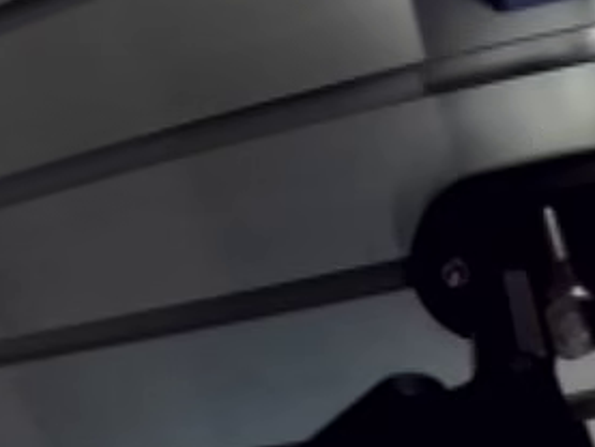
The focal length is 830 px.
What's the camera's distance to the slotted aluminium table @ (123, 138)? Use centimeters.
approx. 23.1 cm
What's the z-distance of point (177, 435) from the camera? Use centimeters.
approx. 25.2 cm
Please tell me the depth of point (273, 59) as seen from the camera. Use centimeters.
approx. 21.7 cm
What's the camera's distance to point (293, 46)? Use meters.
approx. 0.215 m
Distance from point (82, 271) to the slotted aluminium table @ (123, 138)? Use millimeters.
approx. 44 mm
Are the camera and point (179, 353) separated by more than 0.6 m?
no
